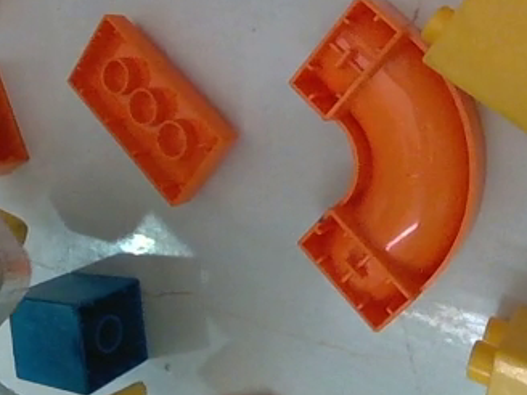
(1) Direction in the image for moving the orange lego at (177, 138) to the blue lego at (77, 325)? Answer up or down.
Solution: down
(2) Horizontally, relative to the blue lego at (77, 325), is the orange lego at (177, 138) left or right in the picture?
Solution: right
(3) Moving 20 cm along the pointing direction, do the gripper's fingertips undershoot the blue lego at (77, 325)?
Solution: no
